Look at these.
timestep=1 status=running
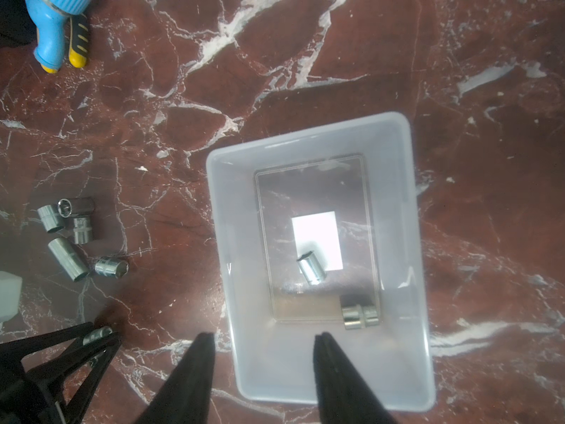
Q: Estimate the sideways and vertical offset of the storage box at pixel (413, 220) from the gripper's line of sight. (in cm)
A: Right: 7.5 cm / up: 2.9 cm.
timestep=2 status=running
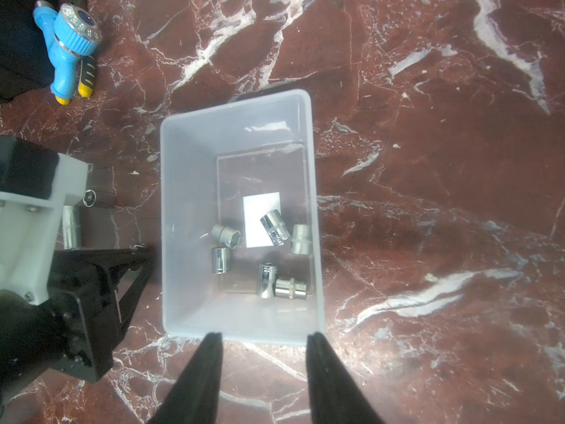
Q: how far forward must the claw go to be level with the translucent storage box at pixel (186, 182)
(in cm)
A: Approx. 12.0 cm.
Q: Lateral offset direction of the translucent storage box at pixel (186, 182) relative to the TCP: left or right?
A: Left.
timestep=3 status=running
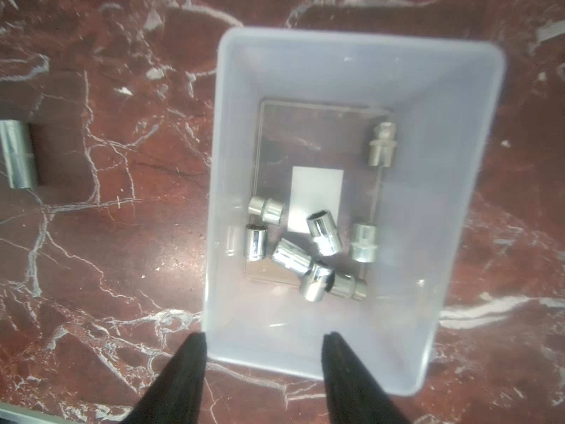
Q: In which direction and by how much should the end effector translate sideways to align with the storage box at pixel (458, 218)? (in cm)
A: Right: 8.1 cm.
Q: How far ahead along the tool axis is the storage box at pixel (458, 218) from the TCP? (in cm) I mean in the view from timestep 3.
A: Approx. 2.5 cm.
